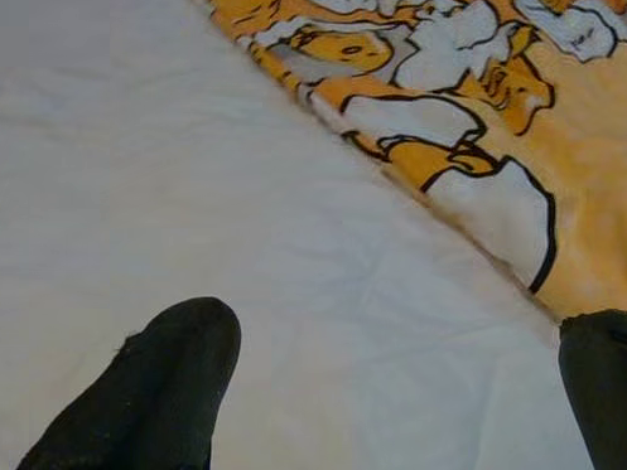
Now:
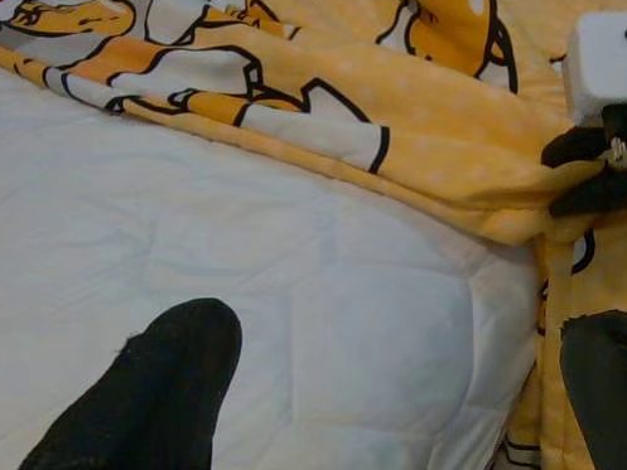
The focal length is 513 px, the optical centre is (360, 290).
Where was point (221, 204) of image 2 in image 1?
[438, 252]
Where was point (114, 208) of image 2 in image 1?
[340, 228]
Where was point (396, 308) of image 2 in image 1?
hidden
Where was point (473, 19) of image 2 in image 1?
out of view
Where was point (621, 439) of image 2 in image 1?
on the gripper
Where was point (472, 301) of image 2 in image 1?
out of view
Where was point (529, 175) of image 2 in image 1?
out of view
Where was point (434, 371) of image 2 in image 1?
out of view
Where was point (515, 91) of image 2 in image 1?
out of view
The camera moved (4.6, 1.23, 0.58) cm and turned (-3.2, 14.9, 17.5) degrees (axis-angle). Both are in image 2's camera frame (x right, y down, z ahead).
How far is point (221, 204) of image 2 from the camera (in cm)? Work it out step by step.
Match in image 1: (438, 252)
Lens distortion: small
Without the rotation = (438, 252) rotated by (3.2, -14.9, -17.5) degrees = (286, 222)
Parallax in x = 286 - 221 = 65 px
Pixels from centre = 286 - 360 = -74 px
Depth = (focal length × move right - pixels from centre × move ahead) / parallax = (513 × 4.6 - (-74) × 0.58) / 65 = (2359.8 - (-42.92)) / 65 = 2402.72 / 65 = 37.0 cm
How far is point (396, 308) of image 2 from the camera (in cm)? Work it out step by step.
Match in image 1: hidden, so can't triangulate
Depth ≈ 32.0 cm
